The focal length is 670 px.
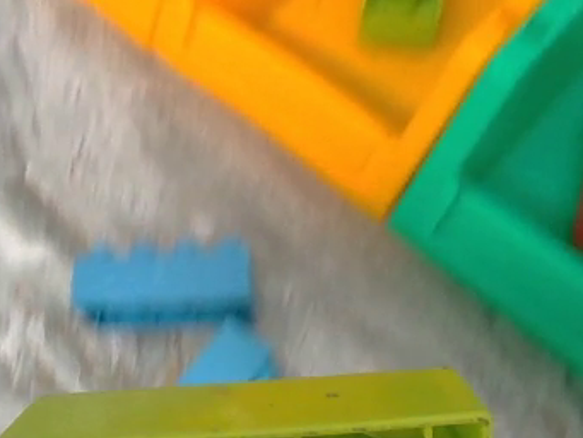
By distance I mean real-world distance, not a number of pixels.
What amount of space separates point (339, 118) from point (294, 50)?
76 mm

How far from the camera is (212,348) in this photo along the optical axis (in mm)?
219

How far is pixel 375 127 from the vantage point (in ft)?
0.772

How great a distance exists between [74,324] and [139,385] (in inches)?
1.48

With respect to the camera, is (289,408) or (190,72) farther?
(190,72)

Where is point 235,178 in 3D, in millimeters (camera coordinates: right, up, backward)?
(-24, 17, -282)

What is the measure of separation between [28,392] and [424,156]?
17.1cm

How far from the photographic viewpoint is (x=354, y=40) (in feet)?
0.994

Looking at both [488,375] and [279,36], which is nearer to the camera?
[488,375]

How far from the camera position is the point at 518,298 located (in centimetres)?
21.9

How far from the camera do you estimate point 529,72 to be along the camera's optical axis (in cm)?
20.8

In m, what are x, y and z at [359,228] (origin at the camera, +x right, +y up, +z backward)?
(0.027, -0.004, -0.270)

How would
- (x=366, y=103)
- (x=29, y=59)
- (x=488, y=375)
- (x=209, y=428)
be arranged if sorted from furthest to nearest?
(x=29, y=59), (x=366, y=103), (x=488, y=375), (x=209, y=428)

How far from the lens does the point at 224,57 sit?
0.258 meters

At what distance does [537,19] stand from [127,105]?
17.3cm

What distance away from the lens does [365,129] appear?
0.772 feet

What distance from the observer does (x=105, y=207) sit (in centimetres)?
27.9

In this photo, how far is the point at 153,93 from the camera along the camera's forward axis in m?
0.302

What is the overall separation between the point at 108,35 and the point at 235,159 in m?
0.093

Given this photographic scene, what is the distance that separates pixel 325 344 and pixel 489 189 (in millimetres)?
89

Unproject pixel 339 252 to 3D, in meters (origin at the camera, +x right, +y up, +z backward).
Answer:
(0.018, -0.013, -0.266)

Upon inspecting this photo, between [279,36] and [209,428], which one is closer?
[209,428]

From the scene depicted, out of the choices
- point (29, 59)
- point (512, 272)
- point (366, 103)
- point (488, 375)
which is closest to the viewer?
point (512, 272)
